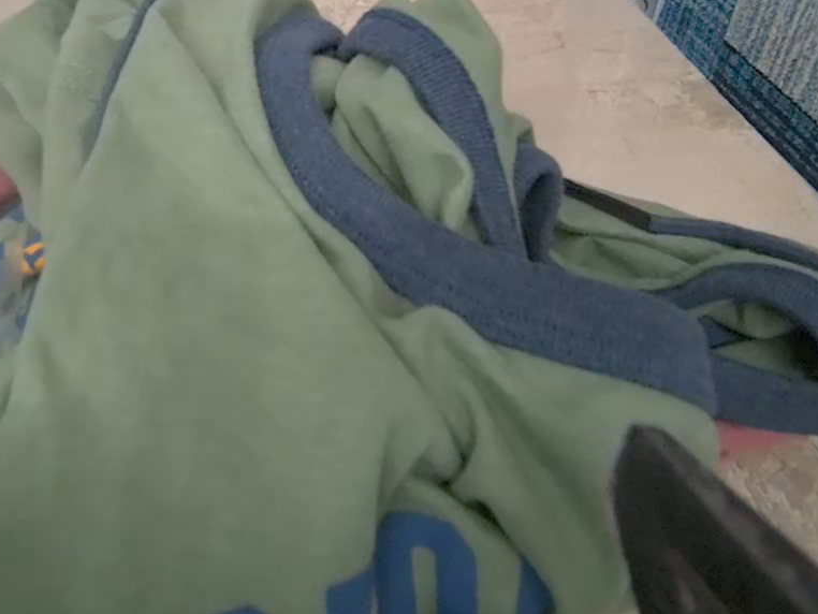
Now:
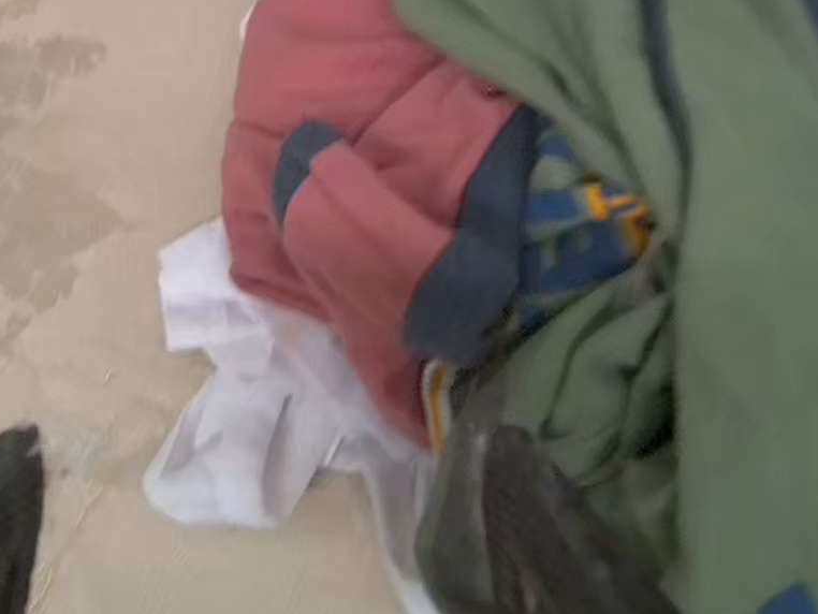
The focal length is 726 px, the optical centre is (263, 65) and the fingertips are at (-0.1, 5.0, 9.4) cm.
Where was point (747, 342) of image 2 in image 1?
[65, 361]
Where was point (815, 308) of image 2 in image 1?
[167, 328]
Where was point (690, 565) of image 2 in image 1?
out of view
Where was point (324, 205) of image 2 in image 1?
out of view
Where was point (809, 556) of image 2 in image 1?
out of view
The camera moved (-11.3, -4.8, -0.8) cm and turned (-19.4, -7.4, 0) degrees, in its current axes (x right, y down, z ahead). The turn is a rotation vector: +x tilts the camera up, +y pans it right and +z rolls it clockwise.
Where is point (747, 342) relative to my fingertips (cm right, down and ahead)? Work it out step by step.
Same point in image 1: (65, 361)
Lens distortion: small
Corrected for the turn = (65, 361) rotated by (19.4, 7.4, 0) degrees = (174, 96)
Shift in x = 174 - 747 = -573 px
Pixels from centre = 174 - 263 = -89 px
Depth = (focal length * move right - pixels from centre * move ahead) / shift = (726 * (-11.3) - (-89) * (-0.8)) / (-573) = (-8203.8 - 71.2) / (-573) = -8275 / (-573) = 14.4 cm
Right of the camera ≈ 9.6 cm
Down from the camera ≈ 5.2 cm
Offset = (right, down, depth) - fingertips = (9.6, 5.2, 14.4) - (-0.1, 5.0, 9.4) = (9.7, 0.2, 5.0) cm
Between the fingers? no
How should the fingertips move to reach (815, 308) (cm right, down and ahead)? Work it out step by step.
Same point in image 1: (167, 328)
Lens distortion: small
Corrected for the turn = (167, 328) rotated by (19.4, 7.4, 0) degrees = (265, 70)
Shift in x = 265 - 815 = -550 px
Pixels from centre = 265 - 263 = 2 px
Depth = (focal length * move right - pixels from centre * move ahead) / shift = (726 * (-11.3) - 2 * (-0.8)) / (-550) = (-8203.8 - (-1.6)) / (-550) = -8202.2 / (-550) = 14.9 cm
Right of the camera ≈ 11.4 cm
Down from the camera ≈ 4.7 cm
Offset = (right, down, depth) - fingertips = (11.4, 4.7, 14.9) - (-0.1, 5.0, 9.4) = (11.5, -0.3, 5.5) cm
Between the fingers? no
